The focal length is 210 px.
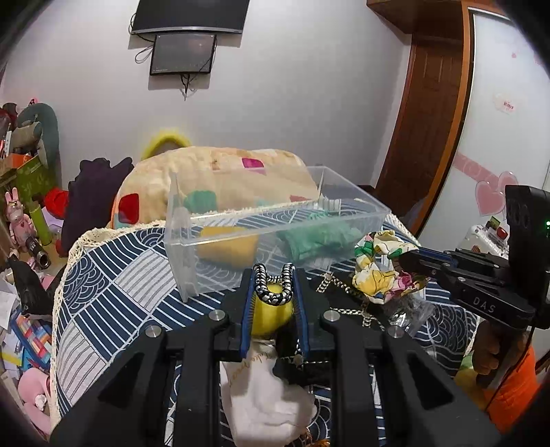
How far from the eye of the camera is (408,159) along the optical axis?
1778mm

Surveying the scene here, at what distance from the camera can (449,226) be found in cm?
98.9

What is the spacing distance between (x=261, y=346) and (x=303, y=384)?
0.048 meters

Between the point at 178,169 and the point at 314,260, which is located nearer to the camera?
the point at 314,260

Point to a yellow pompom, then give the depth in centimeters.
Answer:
[271, 317], 15.0 centimeters

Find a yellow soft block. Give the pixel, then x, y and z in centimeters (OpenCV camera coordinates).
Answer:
(228, 246), at (-3.9, 2.0, 17.2)

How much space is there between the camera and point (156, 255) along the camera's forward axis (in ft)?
0.777

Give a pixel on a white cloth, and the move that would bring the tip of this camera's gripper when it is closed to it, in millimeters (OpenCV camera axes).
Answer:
(271, 395), offset (-2, 75, -30)

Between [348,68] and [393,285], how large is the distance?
191.0 centimetres

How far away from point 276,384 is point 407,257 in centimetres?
15.2

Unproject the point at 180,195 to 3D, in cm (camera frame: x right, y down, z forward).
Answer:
(-13.7, -3.8, 28.3)

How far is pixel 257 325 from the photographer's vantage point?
0.149 m

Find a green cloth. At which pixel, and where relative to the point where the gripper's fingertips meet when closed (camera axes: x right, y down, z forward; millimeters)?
(317, 238), offset (43, -18, 82)

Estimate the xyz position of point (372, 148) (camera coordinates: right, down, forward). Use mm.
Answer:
(1053, -807, 2026)

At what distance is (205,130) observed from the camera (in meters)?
1.308

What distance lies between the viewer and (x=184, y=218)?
277 mm

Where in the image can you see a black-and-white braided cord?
(271,295)

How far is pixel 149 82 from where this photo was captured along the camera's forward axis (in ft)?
3.086

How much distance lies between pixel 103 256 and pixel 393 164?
7.938 feet

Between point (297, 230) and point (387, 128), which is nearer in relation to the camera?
point (297, 230)

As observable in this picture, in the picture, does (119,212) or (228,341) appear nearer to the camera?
(228,341)

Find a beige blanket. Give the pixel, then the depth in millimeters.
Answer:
(220,182), 298 millimeters

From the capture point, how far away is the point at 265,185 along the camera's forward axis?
0.334 metres
